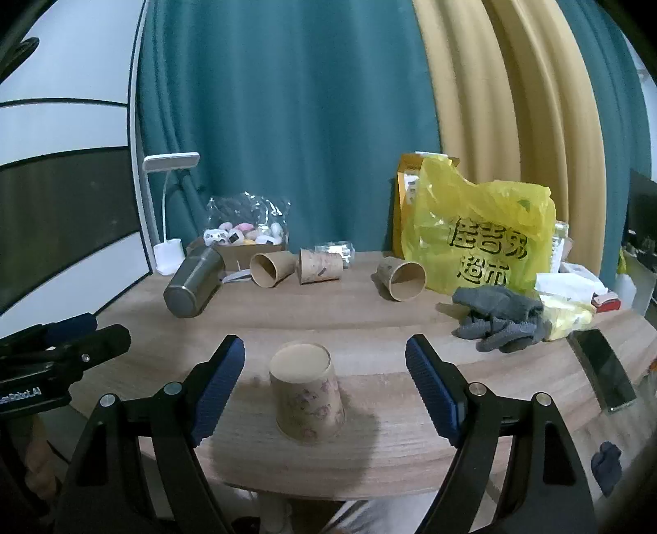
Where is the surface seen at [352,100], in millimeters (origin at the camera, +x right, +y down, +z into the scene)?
(64, -411, 515)

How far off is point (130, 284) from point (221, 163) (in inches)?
16.02

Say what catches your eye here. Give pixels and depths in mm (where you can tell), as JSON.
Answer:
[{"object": "steel tumbler", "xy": [193, 281], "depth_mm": 399}, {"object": "white desk lamp", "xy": [169, 257], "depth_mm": 610}, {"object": "phone", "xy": [602, 370]}, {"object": "brown paper cup", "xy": [307, 397], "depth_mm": 178}, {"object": "yellow plastic bag", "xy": [481, 242], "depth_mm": 397}, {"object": "round wooden table", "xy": [370, 321], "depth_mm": 380}]

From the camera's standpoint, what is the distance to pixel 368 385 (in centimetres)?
26.1

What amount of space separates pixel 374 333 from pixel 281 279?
0.242 metres

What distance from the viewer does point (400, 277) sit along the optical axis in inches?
17.95

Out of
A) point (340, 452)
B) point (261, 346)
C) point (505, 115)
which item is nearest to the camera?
point (340, 452)

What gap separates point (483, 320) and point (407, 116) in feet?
1.681

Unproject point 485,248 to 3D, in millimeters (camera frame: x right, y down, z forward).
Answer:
(284, -37, 387)

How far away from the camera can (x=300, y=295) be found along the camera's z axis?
0.473 metres

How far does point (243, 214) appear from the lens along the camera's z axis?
0.606 meters

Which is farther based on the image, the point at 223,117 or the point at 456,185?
the point at 223,117

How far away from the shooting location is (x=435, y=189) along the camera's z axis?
42.8 cm

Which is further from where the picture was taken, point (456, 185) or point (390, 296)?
point (390, 296)

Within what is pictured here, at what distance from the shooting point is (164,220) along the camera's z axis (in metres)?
0.601

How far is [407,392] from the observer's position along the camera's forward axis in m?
0.243

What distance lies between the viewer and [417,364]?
9.9 centimetres

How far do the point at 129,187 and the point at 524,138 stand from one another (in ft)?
3.644
